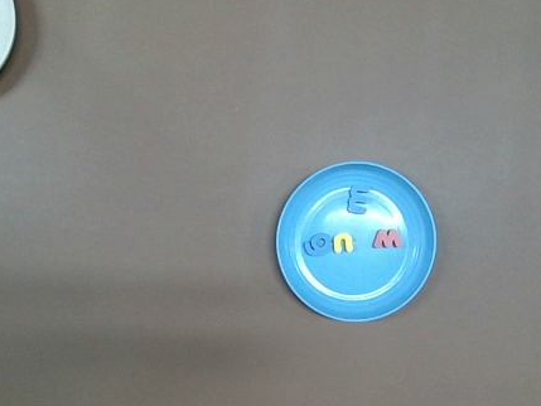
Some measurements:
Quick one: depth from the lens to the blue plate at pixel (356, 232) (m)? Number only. 0.620
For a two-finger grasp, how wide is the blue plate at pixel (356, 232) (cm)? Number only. 19.7
